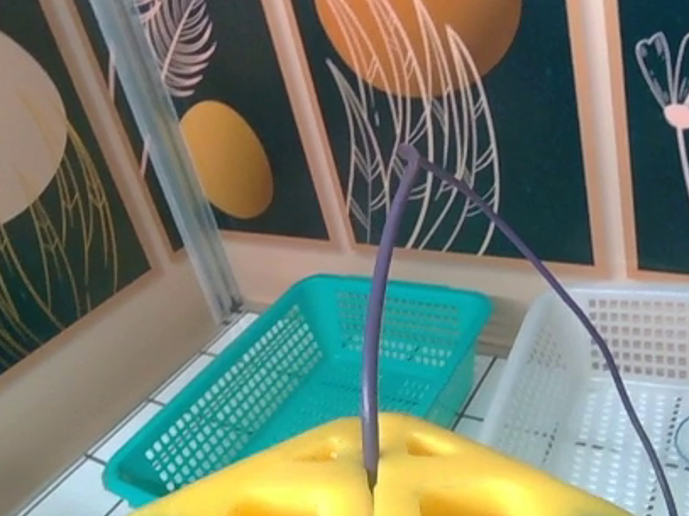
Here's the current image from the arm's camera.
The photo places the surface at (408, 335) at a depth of 794 mm.
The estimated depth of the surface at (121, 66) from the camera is 892 mm.
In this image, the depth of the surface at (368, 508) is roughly 69 mm.
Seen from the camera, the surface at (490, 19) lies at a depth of 615 mm.
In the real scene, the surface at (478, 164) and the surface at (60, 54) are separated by 541 mm, point to point.
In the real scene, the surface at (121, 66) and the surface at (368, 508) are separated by 923 mm, point to point.
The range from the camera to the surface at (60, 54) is 831 mm.
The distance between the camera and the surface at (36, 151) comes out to 823 mm.
